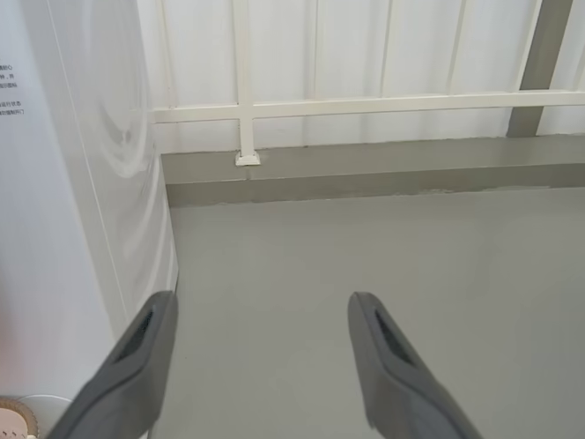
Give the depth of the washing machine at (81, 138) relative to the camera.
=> About 37.2cm
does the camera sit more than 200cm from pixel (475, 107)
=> No
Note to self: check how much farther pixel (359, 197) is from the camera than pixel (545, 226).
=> About 17.2cm
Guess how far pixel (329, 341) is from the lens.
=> About 72.0cm
